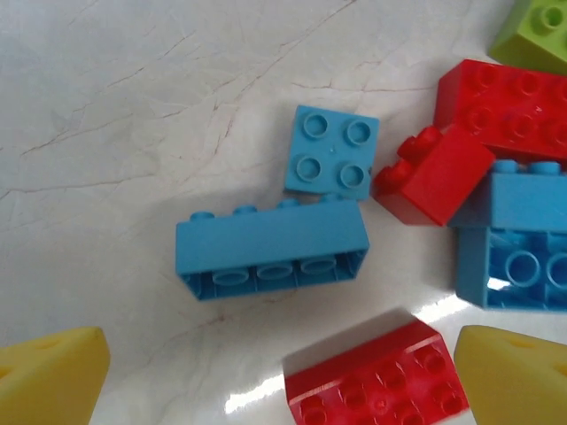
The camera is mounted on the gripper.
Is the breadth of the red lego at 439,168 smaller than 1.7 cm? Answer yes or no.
No
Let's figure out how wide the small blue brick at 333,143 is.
3.1 cm
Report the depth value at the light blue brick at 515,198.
11.9 cm
